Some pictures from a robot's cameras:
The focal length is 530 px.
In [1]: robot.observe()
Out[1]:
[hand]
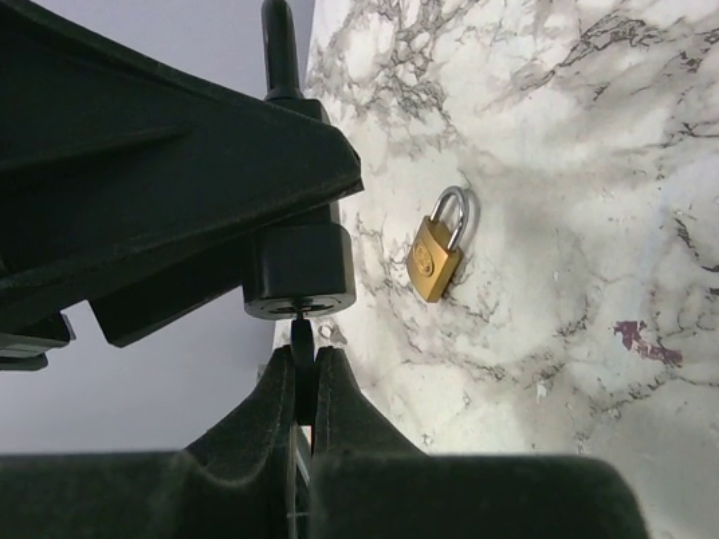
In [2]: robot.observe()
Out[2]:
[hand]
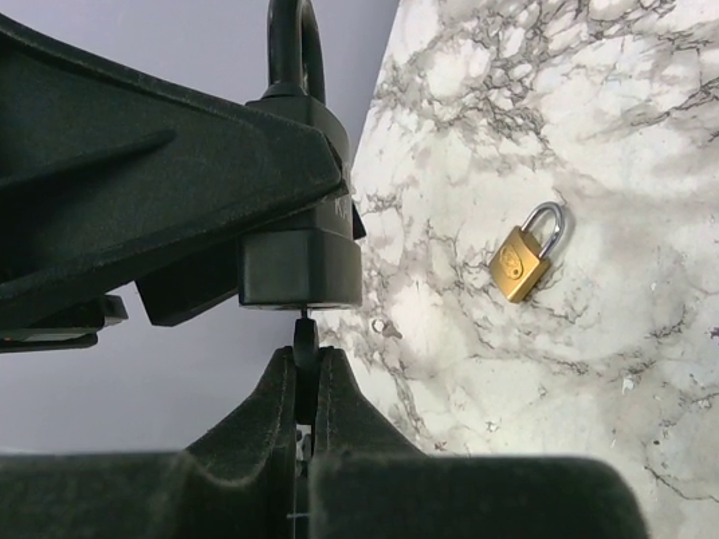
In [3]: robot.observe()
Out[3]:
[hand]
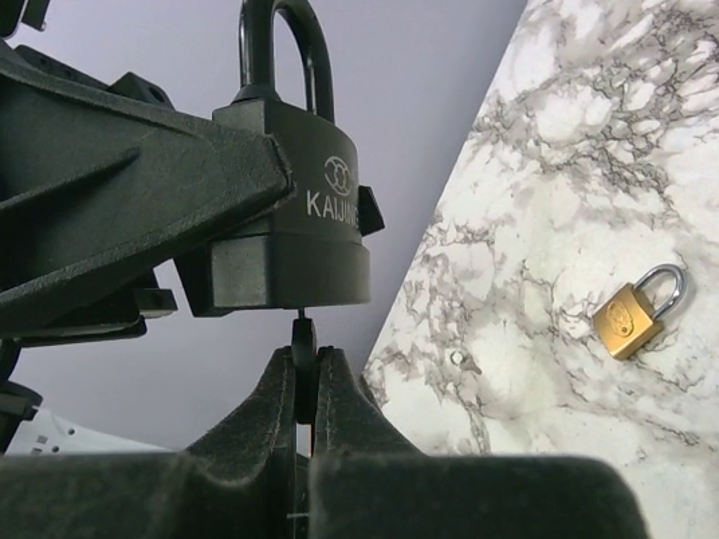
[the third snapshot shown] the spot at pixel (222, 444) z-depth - 80 mm.
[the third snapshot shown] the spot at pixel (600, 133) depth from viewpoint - 416 mm.
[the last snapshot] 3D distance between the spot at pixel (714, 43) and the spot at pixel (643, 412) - 236 mm.
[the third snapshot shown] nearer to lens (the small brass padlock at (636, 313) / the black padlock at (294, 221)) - The black padlock.
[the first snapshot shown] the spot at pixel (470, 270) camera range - 258 mm.
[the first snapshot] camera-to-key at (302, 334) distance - 135 mm.
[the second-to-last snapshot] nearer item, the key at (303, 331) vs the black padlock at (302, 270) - The black padlock.
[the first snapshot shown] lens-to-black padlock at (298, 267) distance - 117 mm.
